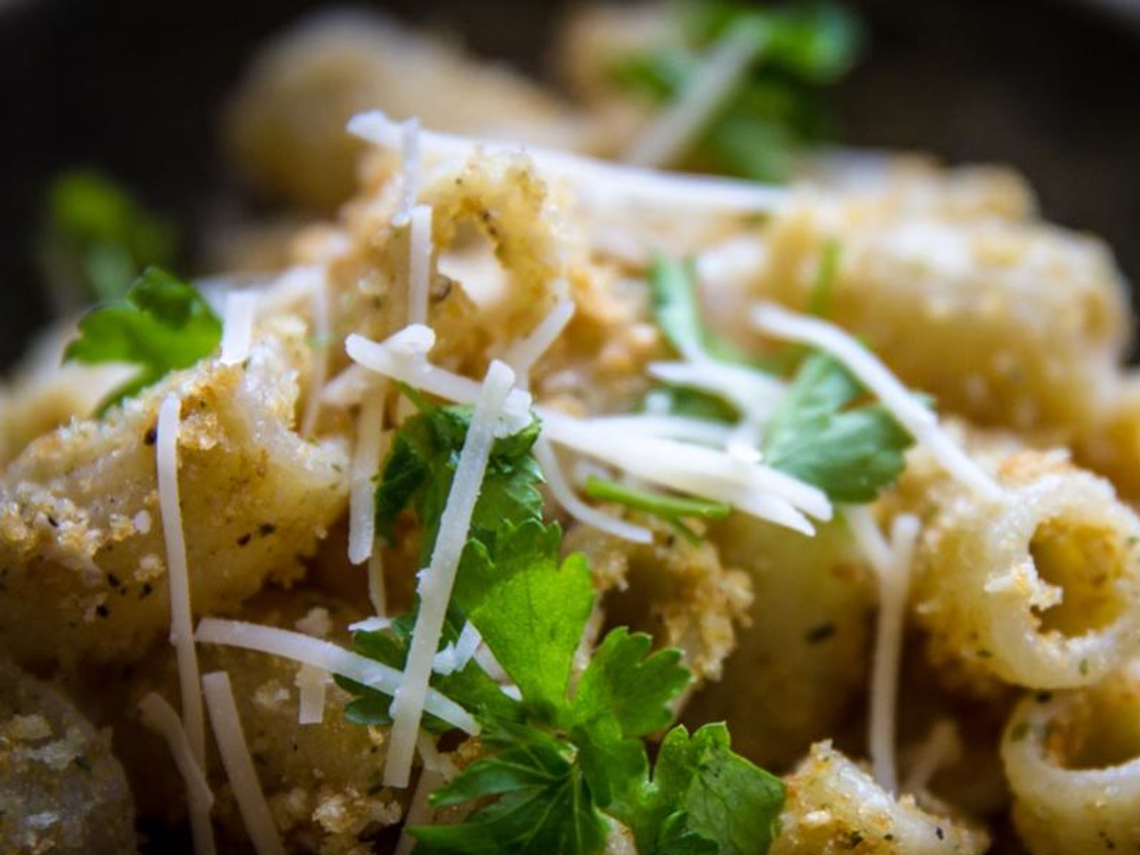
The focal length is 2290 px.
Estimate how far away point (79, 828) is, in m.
0.162
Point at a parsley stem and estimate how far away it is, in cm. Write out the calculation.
Pixel: (656, 501)
Opposite edges: (587, 488), (727, 514)
Apparent size = sqrt((727 - 587)**2 + (514 - 488)**2) = 142 px
True size ~ 1.1 cm
Distance from the camera = focal length * true size / apparent size = 2290 * 1.1 / 142 = 17.7 cm
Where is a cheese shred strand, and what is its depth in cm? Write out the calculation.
Pixel: (442, 571)
Opposite edges: (389, 786), (498, 360)
Apparent size = sqrt((498 - 389)**2 + (786 - 360)**2) = 440 px
True size ~ 3.1 cm
Distance from the camera = focal length * true size / apparent size = 2290 * 3.1 / 440 = 16.1 cm
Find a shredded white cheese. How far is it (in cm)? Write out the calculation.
Pixel: (590, 172)
Opposite edges: (347, 124), (775, 207)
Apparent size = sqrt((775 - 347)**2 + (207 - 124)**2) = 436 px
True size ~ 4.0 cm
Distance from the camera = focal length * true size / apparent size = 2290 * 4.0 / 436 = 21.0 cm
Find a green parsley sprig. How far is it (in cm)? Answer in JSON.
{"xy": [559, 743], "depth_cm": 16.2}
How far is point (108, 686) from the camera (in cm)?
17.3
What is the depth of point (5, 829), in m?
0.159
